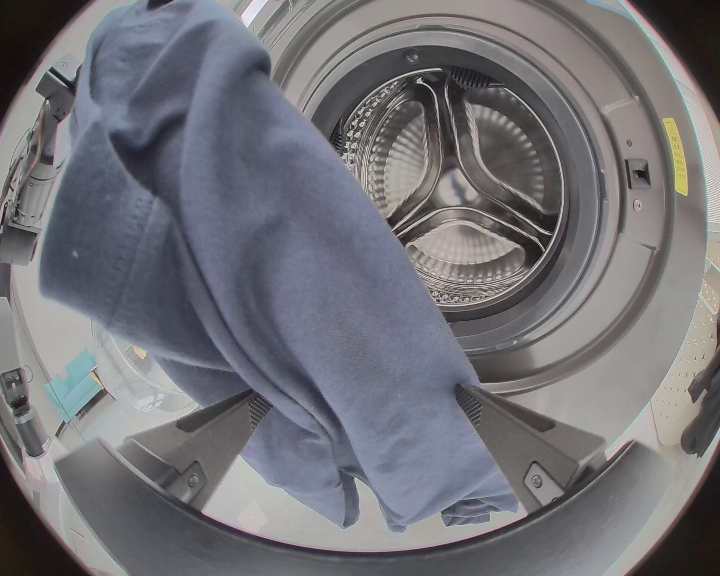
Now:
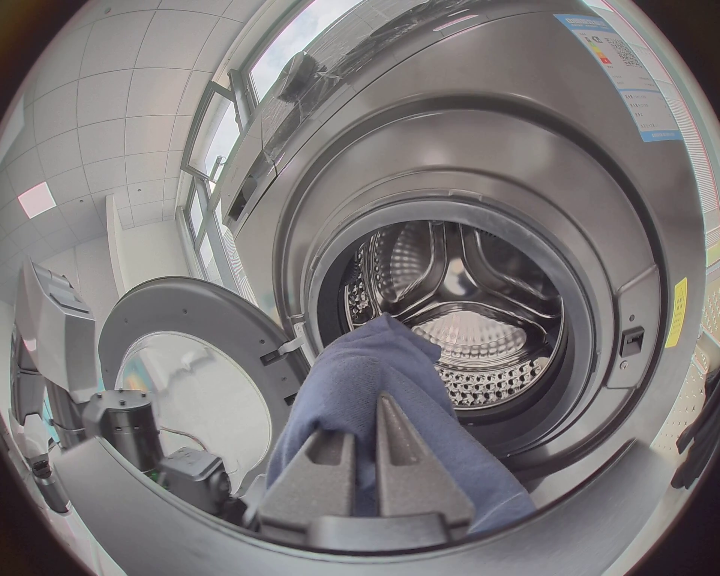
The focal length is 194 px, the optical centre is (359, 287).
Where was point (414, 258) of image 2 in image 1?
[408, 165]
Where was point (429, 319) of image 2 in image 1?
[423, 233]
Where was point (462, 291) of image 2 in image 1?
[457, 202]
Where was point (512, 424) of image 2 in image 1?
[515, 307]
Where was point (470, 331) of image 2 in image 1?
[464, 248]
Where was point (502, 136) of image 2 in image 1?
out of view
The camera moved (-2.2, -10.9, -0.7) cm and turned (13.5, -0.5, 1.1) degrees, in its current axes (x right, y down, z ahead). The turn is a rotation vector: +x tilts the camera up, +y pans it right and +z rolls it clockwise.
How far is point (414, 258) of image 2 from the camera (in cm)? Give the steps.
Same point in image 1: (408, 165)
Lens distortion: too large to triangulate
Depth by eye: about 45.4 cm
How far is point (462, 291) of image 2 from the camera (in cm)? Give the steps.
Same point in image 1: (457, 202)
Lens distortion: too large to triangulate
Depth by eye: about 39.8 cm
